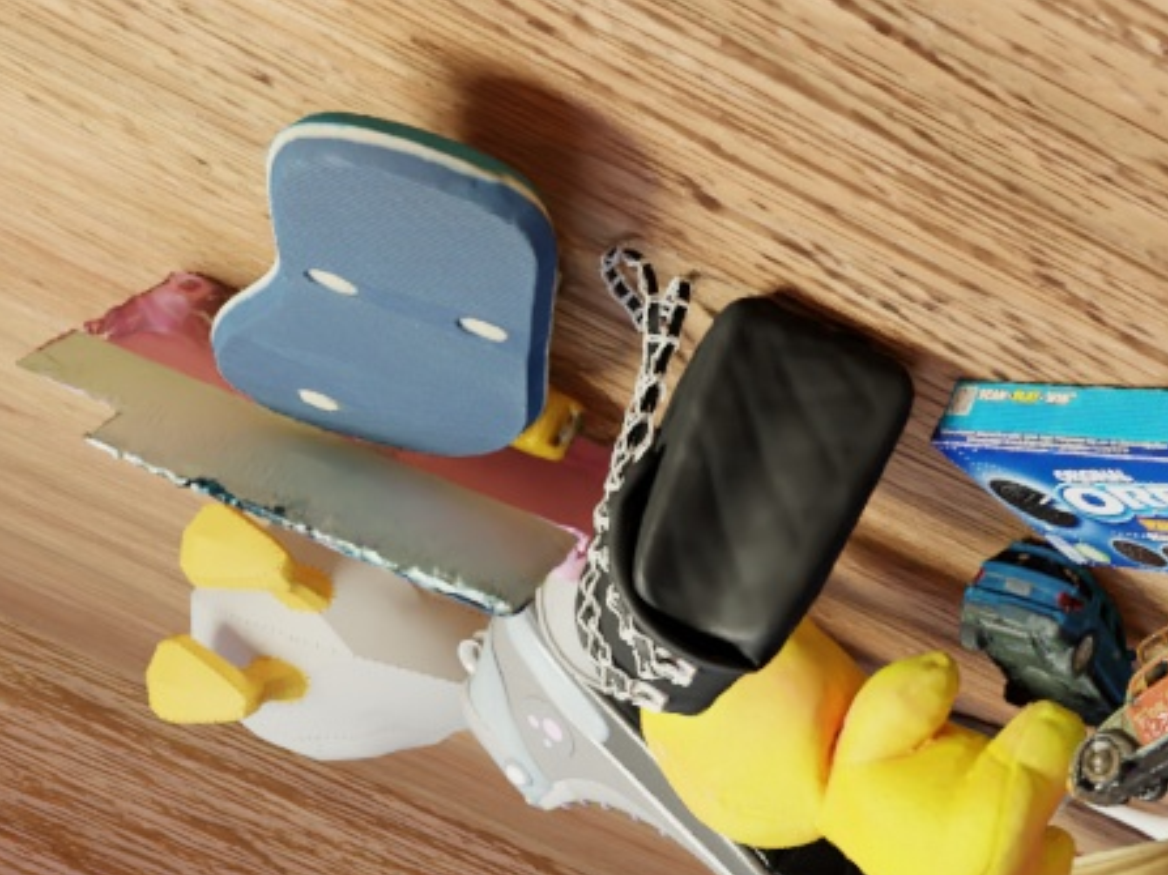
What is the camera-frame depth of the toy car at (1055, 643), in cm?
93.2
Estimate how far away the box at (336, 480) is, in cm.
94.9
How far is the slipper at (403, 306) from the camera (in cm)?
79.8
